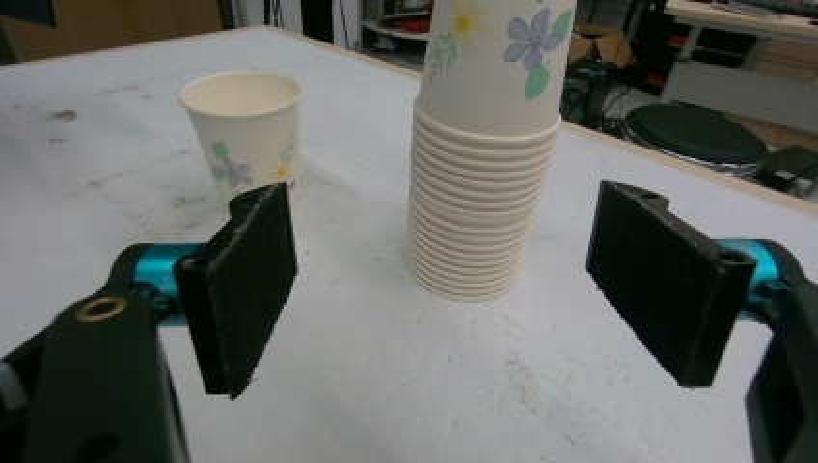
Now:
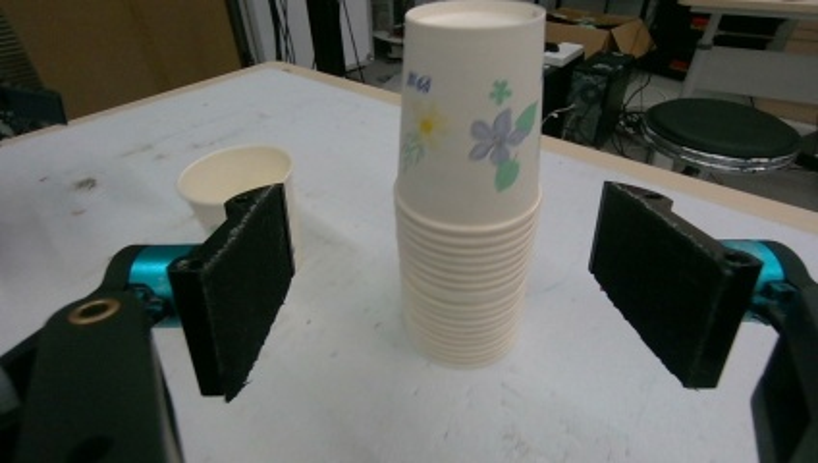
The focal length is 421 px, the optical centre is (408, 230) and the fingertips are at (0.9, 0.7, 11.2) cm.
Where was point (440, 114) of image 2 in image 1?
[479, 9]
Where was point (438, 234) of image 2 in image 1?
[460, 144]
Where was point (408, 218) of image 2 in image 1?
[428, 130]
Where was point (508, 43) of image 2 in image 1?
out of view
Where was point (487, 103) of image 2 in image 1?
[527, 0]
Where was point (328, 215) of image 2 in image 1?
[326, 160]
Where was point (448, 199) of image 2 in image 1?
[475, 104]
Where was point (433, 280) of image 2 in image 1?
[446, 198]
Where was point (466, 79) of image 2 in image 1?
out of view
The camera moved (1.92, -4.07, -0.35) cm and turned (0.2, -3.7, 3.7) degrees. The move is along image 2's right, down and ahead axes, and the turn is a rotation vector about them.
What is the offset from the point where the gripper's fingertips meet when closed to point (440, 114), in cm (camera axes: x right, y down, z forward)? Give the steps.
Match in image 1: (479, 9)
Lens distortion: small
With the camera's turn undone = (479, 9) rotated by (-0.2, 3.7, -3.7) degrees = (493, 3)
Shift in y = 3 − 114 = -111 px
Pixels from centre = 3 − 230 = -227 px
Depth = (focal length × move down − pixels from centre × move ahead) / shift = (421 × (-4.07) − (-227) × (-0.35)) / (-111) = (-1713.47 − 79.45) / (-111) = -1792.92 / (-111) = 16.2 cm
Right of the camera = (x − centre x) × depth / focal length = (440 − 408) × 16.2 / 421 = 1.2 cm
Down from the camera = (y − centre y) × depth / focal length = (114 − 230) × 16.2 / 421 = -4.5 cm
From the fingertips = (right, down, depth) − fingertips = (1.2, -4.5, 16.2) − (0.9, 0.7, 11.2) = (0.3, -5.2, 5.0) cm
Between the fingers? no
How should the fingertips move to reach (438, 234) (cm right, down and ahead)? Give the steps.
Match in image 1: (460, 144)
Lens distortion: small
With the camera's turn undone = (460, 144) rotated by (-0.2, 3.7, -3.7) degrees = (482, 141)
Shift in y = 141 − 234 = -93 px
Pixels from centre = 141 − 230 = -89 px
Depth = (focal length × move down − pixels from centre × move ahead) / shift = (421 × (-4.07) − (-89) × (-0.35)) / (-93) = (-1713.47 − 31.15) / (-93) = -1744.62 / (-93) = 18.8 cm
Right of the camera = (x − centre x) × depth / focal length = (438 − 408) × 18.8 / 421 = 1.3 cm
Down from the camera = (y − centre y) × depth / focal length = (234 − 230) × 18.8 / 421 = 0.2 cm
From the fingertips = (right, down, depth) − fingertips = (1.3, 0.2, 18.8) − (0.9, 0.7, 11.2) = (0.4, -0.5, 7.6) cm
Between the fingers? no
